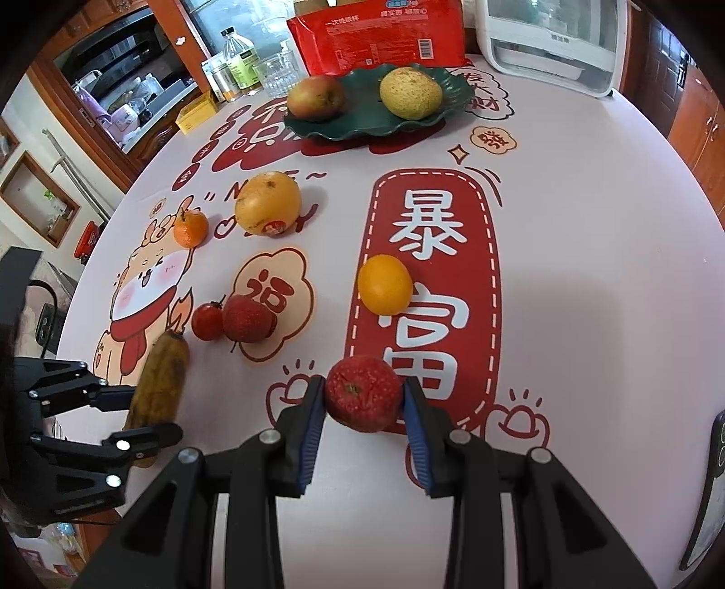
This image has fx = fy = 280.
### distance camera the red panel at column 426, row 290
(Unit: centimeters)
Somewhere near 17.2 cm.

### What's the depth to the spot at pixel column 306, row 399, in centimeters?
9.8 cm or so.

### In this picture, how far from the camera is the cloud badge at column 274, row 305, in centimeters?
Around 19.3 cm.

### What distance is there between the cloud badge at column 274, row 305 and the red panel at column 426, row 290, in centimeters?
Somewhere around 10.6 cm.

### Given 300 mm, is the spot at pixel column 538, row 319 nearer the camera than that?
Yes

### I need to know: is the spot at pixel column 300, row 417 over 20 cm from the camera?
No

